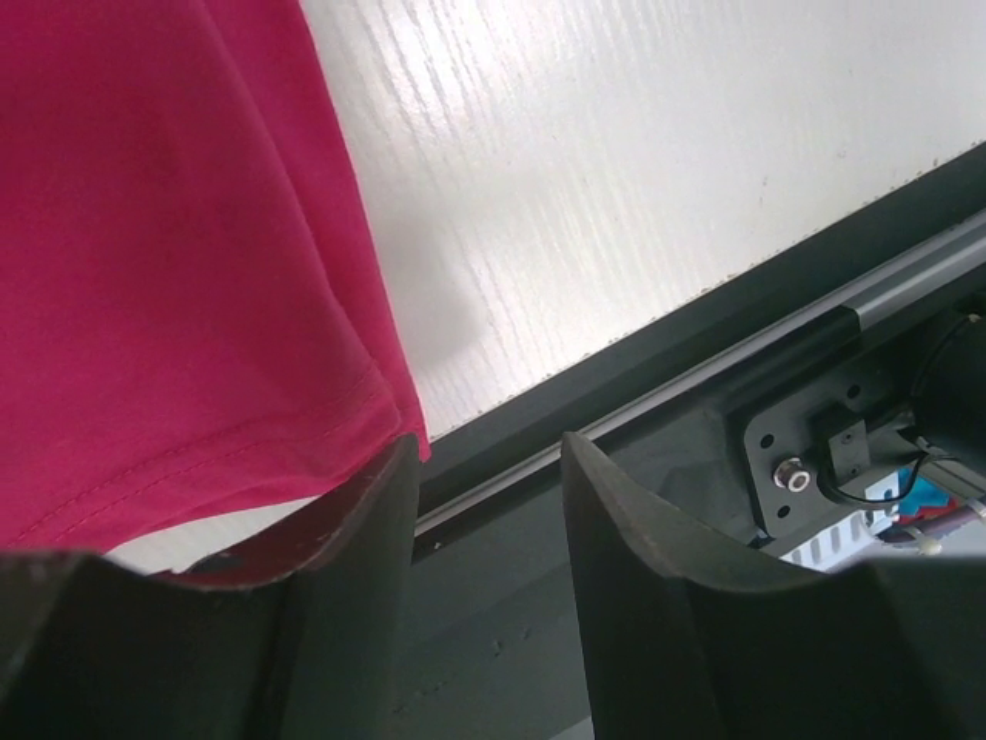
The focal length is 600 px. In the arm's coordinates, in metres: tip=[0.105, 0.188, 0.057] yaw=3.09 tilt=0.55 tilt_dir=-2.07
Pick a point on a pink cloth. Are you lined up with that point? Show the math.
Pink cloth: pixel (204, 361)
Where the gripper would land: (454, 380)
Gap right in the picture ≈ -0.068 m
Gap up in the picture ≈ 0.019 m
Picture right, in the arm's axes = (cos(yaw), sin(yaw)) = (cos(3.09), sin(3.09)) = (-0.999, 0.052)
Picture up, in the arm's axes = (-sin(yaw), cos(yaw)) = (-0.052, -0.999)
Move = gap right · picture right + gap up · picture up = -0.068 · (-0.999, 0.052) + 0.019 · (-0.052, -0.999) = (0.067, -0.023) m
Target = tip + move = (0.105, 0.188) + (0.067, -0.023) = (0.172, 0.165) m
Length of the move = √(0.067² + (-0.023)²) = 0.071 m
Lined up (within 0.02 m)? 0.071 ≥ 0.02, so no
